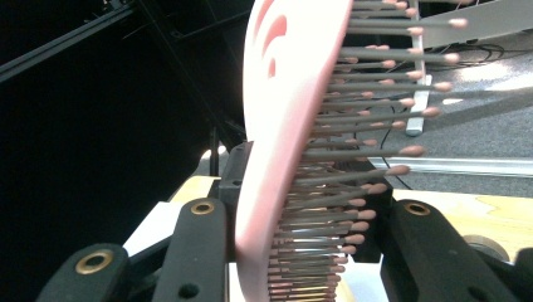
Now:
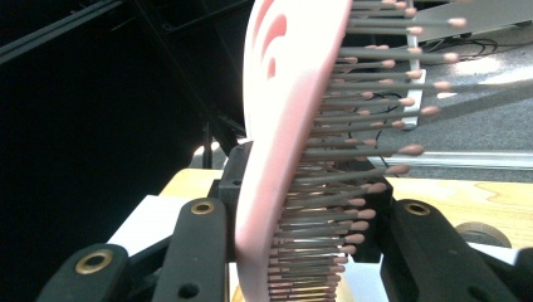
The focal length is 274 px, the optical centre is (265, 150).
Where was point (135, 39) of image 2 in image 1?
[144, 47]
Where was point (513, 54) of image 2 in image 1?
[520, 60]
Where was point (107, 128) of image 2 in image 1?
[117, 134]
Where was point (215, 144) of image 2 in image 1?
[222, 148]
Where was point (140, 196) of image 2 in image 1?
[150, 203]
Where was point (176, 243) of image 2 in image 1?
on the gripper
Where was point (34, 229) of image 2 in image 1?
[47, 232]
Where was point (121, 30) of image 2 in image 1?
[131, 38]
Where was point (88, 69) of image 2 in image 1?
[100, 77]
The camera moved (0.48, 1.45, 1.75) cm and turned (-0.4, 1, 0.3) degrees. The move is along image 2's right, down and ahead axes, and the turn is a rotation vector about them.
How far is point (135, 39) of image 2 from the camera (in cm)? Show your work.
In image 1: (144, 47)
Lens distortion: small
With the camera's turn undone = (144, 47) rotated by (0.4, -1, -0.3) degrees = (137, 45)
Shift in y = 45 - 39 = 6 px, too small to triangulate
Depth ~ 118.6 cm
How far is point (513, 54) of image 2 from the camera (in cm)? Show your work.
In image 1: (520, 60)
Lens distortion: small
With the camera's turn undone = (520, 60) rotated by (0.4, -1, -0.3) degrees = (511, 58)
Shift in y = 58 - 54 = 4 px, too small to triangulate
Depth ~ 134.5 cm
